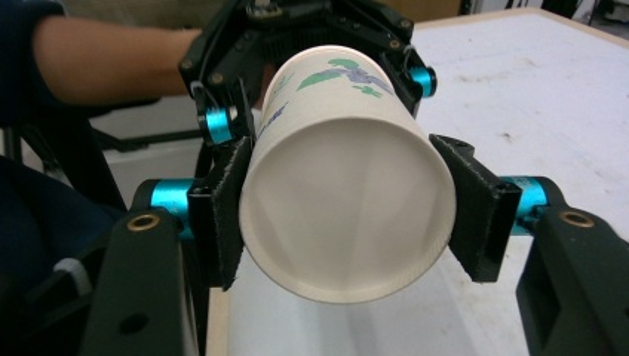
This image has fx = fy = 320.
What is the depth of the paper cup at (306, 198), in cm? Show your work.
Physical size ≈ 5.1 cm
Edge pixels: (245, 240), (415, 127)
Size in the image = √((415 − 245)² + (240 − 127)²) = 204 px
Depth = focal length × physical size / size in the image = 320 × 5.1 / 204 = 8.0 cm
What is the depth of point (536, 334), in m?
0.07
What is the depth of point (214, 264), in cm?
7.5
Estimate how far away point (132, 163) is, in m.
1.39
